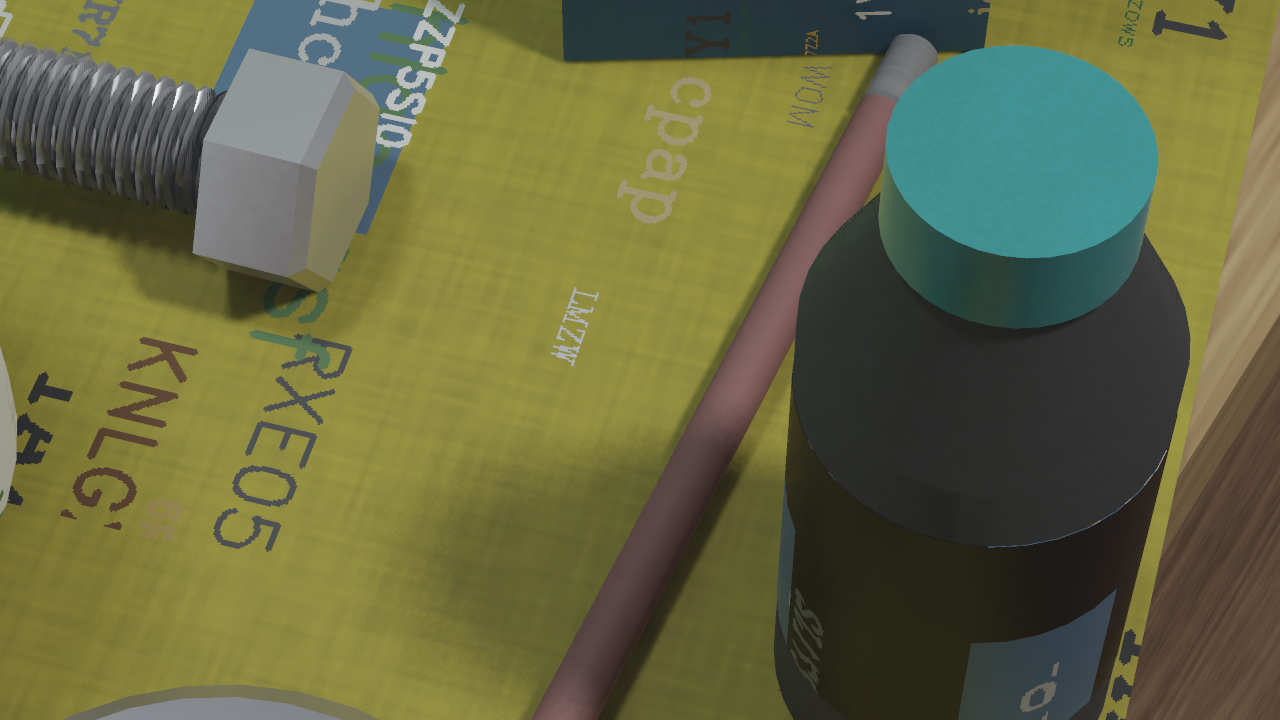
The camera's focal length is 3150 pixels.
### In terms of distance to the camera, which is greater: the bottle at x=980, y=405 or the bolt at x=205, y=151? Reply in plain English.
the bolt

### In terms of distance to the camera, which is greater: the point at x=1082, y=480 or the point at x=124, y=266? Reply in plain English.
the point at x=124, y=266

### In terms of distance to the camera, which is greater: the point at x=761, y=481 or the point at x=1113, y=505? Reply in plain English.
the point at x=761, y=481

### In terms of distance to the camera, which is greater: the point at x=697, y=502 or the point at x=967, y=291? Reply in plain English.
the point at x=697, y=502

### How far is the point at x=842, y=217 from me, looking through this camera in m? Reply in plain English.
Its depth is about 0.474 m.

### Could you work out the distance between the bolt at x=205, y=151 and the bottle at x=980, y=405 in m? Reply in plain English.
The distance is about 0.144 m.

